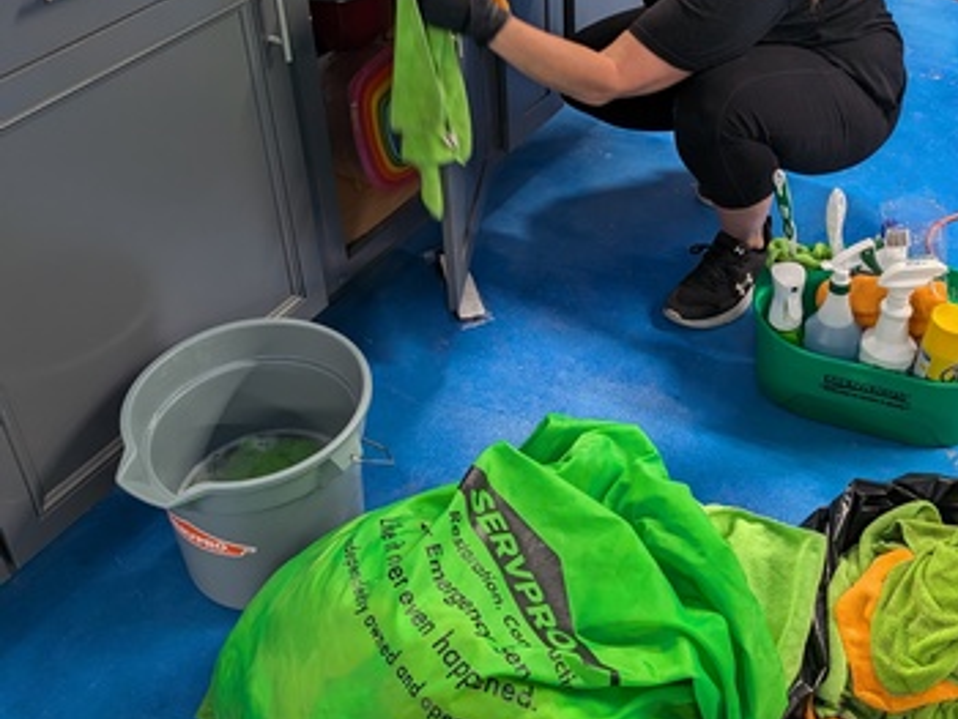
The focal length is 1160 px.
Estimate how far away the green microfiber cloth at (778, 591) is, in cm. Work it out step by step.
Edges: (706, 506), (790, 689)
True size: about 22.9 cm
Size in pixels = sqrt((790 - 706)^2 + (689 - 506)^2) = 201 px
Depth = focal length * true size / size in pixels = 1160 * 22.9 / 201 = 132.2 cm
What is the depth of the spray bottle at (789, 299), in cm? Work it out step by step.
Edges: (789, 261), (785, 336)
True size: about 11.0 cm
Size in pixels = sqrt((789 - 785)^2 + (336 - 261)^2) = 75 px
Depth = focal length * true size / size in pixels = 1160 * 11.0 / 75 = 170.1 cm
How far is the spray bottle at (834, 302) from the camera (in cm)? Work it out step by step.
Edges: (865, 240), (847, 359)
True size: about 17.5 cm
Size in pixels = sqrt((865 - 847)^2 + (359 - 240)^2) = 120 px
Depth = focal length * true size / size in pixels = 1160 * 17.5 / 120 = 169.2 cm
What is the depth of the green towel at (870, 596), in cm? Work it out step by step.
Edges: (899, 506), (899, 718)
True size: about 25.1 cm
Size in pixels = 718 - 506 = 212 px
Depth = focal length * true size / size in pixels = 1160 * 25.1 / 212 = 137.3 cm
